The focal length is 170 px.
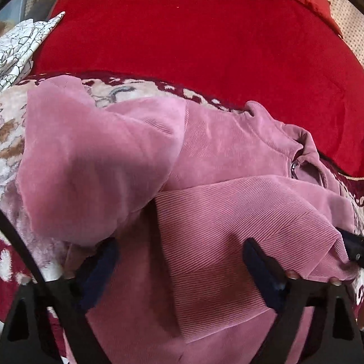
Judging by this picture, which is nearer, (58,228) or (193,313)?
(58,228)

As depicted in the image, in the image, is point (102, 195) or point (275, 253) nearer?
point (102, 195)

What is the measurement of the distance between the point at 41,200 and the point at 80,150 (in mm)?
35

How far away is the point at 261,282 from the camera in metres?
0.079

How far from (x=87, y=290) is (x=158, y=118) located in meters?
0.119

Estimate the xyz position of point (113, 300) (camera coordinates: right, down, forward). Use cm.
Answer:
(-5.1, 8.8, 9.8)

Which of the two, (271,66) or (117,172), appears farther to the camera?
(271,66)

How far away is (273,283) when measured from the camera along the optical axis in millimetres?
69

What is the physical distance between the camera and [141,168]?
3.88 inches

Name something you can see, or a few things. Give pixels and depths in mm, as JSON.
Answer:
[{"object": "pink corduroy jacket", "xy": [221, 201], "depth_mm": 149}, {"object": "red cover", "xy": [208, 47], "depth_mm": 320}]

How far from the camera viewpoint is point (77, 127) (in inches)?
3.25

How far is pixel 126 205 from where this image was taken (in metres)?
0.100

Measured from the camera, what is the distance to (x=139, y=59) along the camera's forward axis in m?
0.321

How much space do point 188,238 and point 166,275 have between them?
0.033m

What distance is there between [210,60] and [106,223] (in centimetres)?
41.4

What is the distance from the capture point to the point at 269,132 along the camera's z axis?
25.1cm

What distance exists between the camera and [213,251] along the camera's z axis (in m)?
0.121

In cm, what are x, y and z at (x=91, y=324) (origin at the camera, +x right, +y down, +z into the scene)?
(-6.7, 10.5, 8.1)
